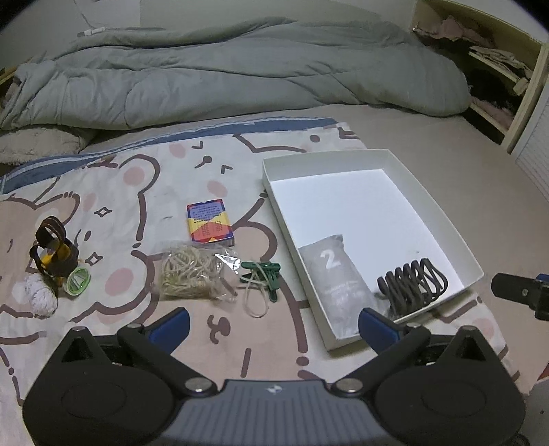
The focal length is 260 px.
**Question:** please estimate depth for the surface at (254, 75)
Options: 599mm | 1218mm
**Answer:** 599mm

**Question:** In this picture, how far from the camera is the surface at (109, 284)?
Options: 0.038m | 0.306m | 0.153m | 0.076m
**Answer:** 0.306m

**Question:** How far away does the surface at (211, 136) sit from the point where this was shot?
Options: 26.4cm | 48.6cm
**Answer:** 48.6cm

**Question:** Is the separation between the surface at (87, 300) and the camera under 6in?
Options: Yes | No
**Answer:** No

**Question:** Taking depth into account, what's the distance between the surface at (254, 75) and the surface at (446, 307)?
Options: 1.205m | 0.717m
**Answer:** 0.717m

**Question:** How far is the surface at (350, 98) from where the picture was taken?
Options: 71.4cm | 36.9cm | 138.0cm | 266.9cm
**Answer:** 71.4cm

